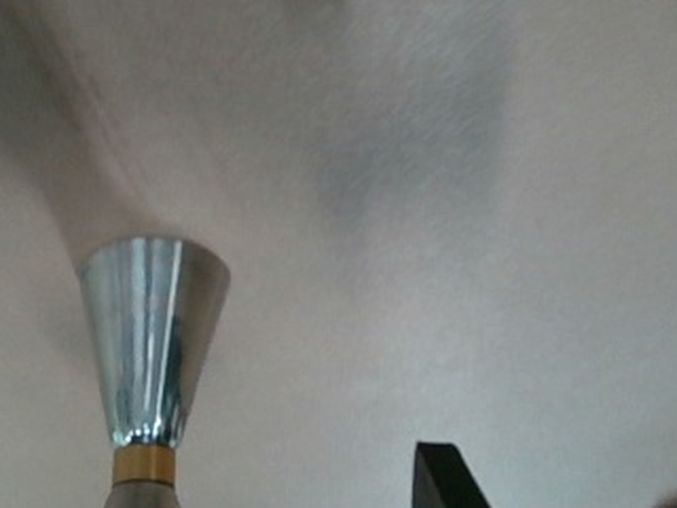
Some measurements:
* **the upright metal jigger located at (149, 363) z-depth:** 19.3 centimetres
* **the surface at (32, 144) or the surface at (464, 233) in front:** The surface at (32, 144)
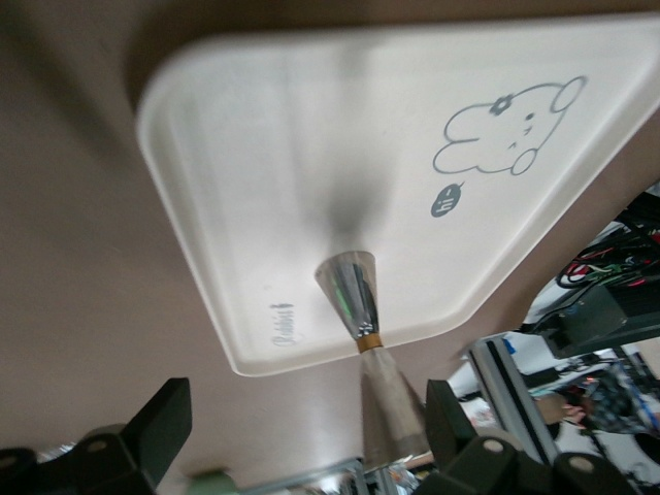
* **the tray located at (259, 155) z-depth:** 16.0 centimetres
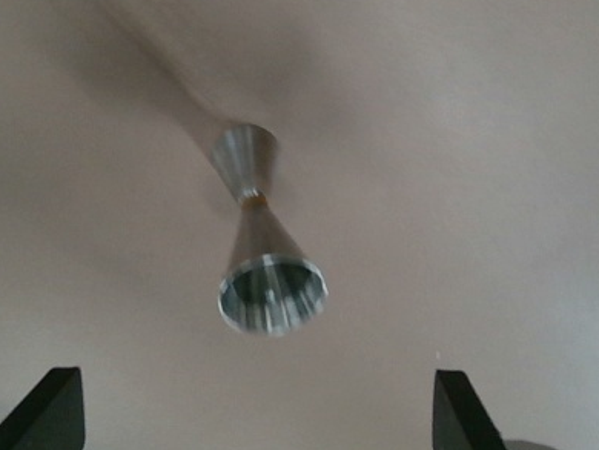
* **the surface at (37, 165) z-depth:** 33.1 centimetres
